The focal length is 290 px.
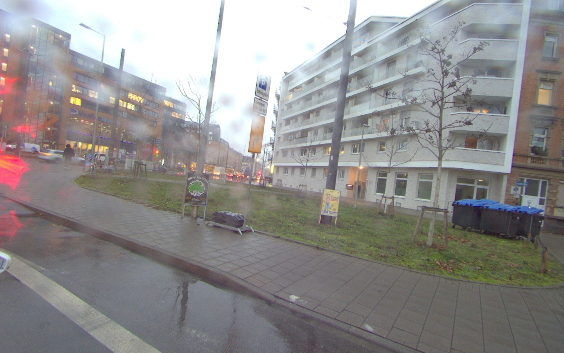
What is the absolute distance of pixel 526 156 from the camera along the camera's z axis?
890 inches

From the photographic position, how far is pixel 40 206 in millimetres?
7580

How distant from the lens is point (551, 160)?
2258 cm

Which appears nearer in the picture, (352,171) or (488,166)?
(488,166)

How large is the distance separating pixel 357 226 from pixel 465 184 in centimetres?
1896

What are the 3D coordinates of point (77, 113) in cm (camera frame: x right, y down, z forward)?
(-5548, -1854, 7835)

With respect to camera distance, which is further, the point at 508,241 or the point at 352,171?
the point at 352,171

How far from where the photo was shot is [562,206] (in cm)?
2274

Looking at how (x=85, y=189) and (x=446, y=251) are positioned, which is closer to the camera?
(x=446, y=251)

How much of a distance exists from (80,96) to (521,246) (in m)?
96.7

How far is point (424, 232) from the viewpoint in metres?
10.8

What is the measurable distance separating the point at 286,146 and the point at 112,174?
34.5 metres

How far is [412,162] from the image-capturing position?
2709cm

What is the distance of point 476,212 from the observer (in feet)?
44.4

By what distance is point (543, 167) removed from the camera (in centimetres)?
2250

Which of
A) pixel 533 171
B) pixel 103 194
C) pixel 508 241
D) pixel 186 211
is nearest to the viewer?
pixel 186 211

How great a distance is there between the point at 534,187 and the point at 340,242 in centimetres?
2115

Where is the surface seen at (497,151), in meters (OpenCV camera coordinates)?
(16.80, -2.48, 22.71)

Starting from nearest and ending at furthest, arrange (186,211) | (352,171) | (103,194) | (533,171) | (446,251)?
(446,251)
(186,211)
(103,194)
(533,171)
(352,171)

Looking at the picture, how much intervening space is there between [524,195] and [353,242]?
2317cm

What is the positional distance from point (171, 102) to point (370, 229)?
13.5 m

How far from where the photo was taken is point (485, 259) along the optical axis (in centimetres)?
727

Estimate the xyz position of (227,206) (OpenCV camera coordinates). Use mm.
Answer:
(-2325, 901, 12118)
